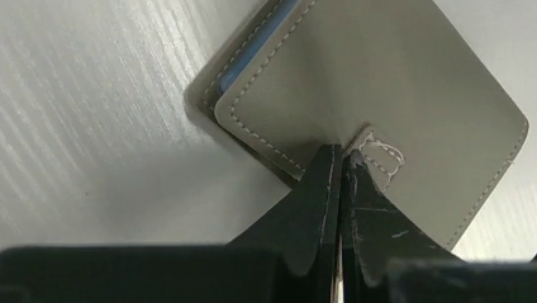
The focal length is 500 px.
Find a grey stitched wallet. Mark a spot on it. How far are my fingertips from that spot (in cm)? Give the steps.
Where the fingertips would meet: pixel (338, 162), depth ≈ 14.9 cm
Grey stitched wallet: pixel (350, 60), depth ≈ 14.4 cm
Forward = object depth − fingertip depth = 14.4 − 14.9 = -0.5 cm
Right of the fingertips ≈ 0.3 cm
Down from the fingertips ≈ -3.0 cm
Total distance = √(forward² + right² + down²) = √((-0.5)² + 0.3² + (-3.0)²) = 3.1 cm
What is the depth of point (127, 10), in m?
0.129
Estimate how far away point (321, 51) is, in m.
0.140
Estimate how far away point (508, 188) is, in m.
0.232
